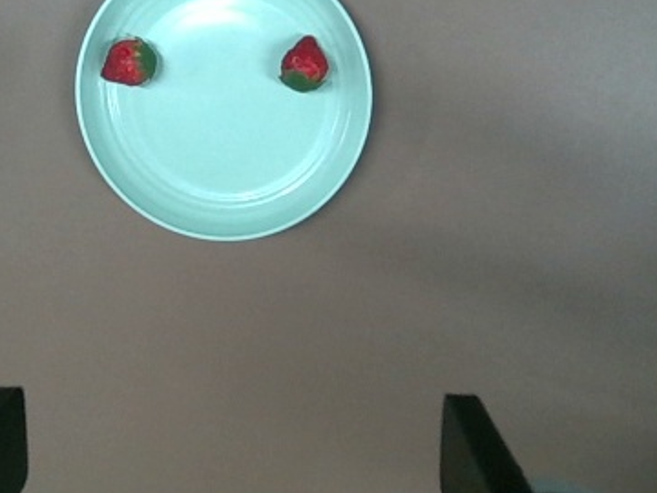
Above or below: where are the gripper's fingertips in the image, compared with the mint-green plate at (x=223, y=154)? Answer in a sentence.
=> The gripper's fingertips appear below the mint-green plate at (x=223, y=154) in the image.
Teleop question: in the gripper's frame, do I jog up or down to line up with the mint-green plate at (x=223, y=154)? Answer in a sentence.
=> In the tool frame, pointing straight at the mint-green plate at (x=223, y=154) requires the gripper to move up.
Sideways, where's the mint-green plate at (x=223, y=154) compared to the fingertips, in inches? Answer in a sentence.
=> Centering the tool tip on the mint-green plate at (x=223, y=154) calls for a sideways translation of 1.2 inches left.
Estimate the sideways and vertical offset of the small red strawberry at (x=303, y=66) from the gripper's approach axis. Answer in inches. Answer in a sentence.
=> Aligning the claw with the small red strawberry at (x=303, y=66) in the end effector's frame takes 1.0 inches right and 4.0 inches up.
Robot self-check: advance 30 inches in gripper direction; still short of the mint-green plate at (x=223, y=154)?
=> No.
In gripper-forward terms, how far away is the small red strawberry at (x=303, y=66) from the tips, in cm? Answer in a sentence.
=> Ignoring sideways offset, the small red strawberry at (x=303, y=66) is ahead of the fingertips along the gripper's pointing direction by 30.5 centimeters.
